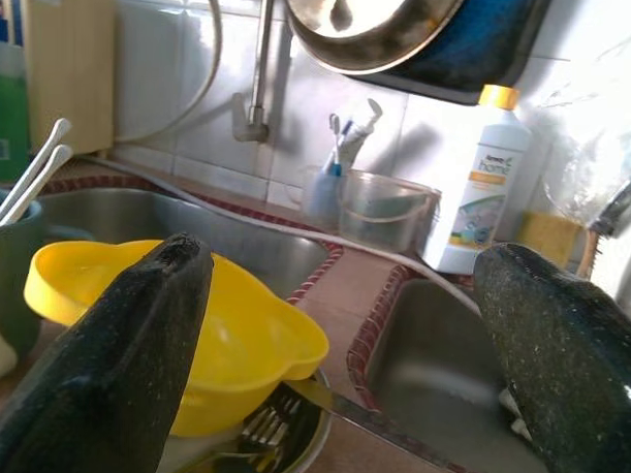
From where this photo was taken, how far away is pixel <357, 14>? (in cm)
Answer: 49.1
the depth at the metal plate located at <288, 443>? (in cm)
Answer: 19.9
Estimate how far from the lens pixel <318, 295> is. (in cm)
Answer: 40.1
In three-dimensional space, how far apart are pixel <282, 34> and the metal plate located at <288, 443>? (in cm)
Answer: 56.7
Next: depth of pixel <322, 340> minus depth of pixel <181, 275>. (in cm)
Answer: 15.4
What's the camera's distance to pixel <282, 34>? (in cm)
Answer: 60.5
camera to pixel <71, 49> distance pls
(in cm)
Answer: 60.0
